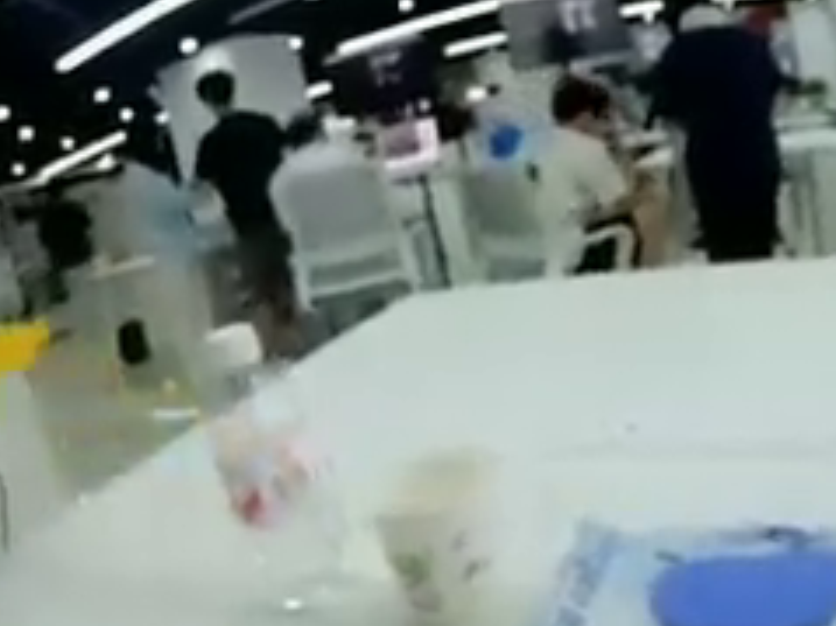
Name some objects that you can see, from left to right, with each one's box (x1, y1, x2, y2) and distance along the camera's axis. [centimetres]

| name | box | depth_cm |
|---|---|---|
| clear plastic bottle | [203, 322, 346, 609] | 42.0 |
| white office chair | [269, 157, 420, 311] | 296.0 |
| large display screen | [325, 38, 437, 122] | 340.5 |
| white paper cup | [374, 451, 493, 623] | 37.2 |
| white office chair | [462, 164, 637, 280] | 269.7 |

